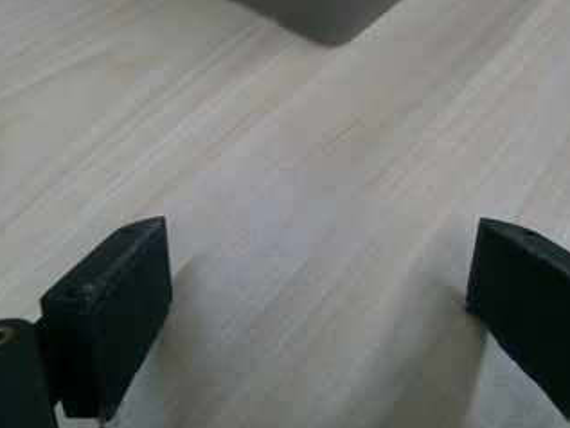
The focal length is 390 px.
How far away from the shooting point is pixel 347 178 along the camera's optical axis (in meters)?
0.123

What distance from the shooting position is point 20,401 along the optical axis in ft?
0.145

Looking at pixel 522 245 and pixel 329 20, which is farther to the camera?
pixel 329 20

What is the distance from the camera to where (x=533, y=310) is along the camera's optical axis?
7.2 cm

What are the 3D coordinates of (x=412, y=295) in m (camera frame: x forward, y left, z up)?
(0.105, -0.035, -0.022)

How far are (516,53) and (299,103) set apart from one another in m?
0.089

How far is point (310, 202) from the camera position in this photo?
0.119 meters

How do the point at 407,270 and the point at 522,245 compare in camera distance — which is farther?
the point at 407,270

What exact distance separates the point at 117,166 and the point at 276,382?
0.082m

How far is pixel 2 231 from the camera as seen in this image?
11.5cm

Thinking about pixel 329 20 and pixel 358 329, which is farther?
pixel 329 20

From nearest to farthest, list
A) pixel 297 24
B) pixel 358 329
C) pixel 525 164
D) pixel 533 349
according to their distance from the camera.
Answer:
1. pixel 533 349
2. pixel 358 329
3. pixel 525 164
4. pixel 297 24

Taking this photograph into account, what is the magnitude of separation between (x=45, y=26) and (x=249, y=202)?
4.68 inches

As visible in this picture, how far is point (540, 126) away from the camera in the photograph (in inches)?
5.21

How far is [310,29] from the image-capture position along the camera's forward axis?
148 millimetres

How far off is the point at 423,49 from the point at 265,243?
0.101 metres

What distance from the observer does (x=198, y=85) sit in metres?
0.142

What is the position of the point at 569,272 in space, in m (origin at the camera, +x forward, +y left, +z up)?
(0.065, -0.048, -0.010)

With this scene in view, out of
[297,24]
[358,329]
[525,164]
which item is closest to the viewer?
[358,329]

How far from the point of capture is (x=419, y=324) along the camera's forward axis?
0.334 ft

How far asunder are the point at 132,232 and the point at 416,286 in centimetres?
7.4

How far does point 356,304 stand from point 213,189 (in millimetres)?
55

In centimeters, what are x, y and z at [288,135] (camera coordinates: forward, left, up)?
(13.1, -0.1, 2.6)
